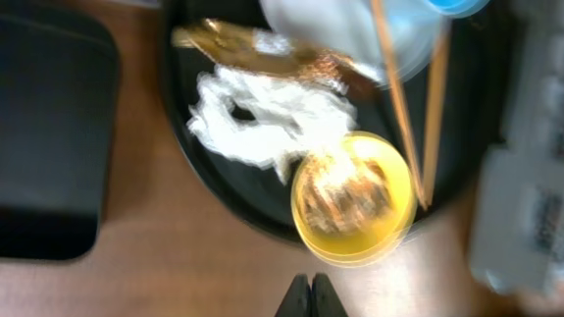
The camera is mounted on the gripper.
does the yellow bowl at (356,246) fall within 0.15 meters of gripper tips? No.
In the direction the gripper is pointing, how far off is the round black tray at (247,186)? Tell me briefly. Looks like 0.199 meters.
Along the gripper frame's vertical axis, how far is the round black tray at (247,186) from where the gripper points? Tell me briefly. It's 0.070 meters down.
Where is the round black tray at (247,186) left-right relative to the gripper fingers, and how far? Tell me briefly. Maybe 0.064 meters left.
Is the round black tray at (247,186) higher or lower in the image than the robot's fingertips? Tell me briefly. In the image, the round black tray at (247,186) appears higher than the robot's fingertips.
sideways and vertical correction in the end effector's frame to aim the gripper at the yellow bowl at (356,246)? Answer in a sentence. It's 0.043 meters right and 0.132 meters down in the gripper's frame.
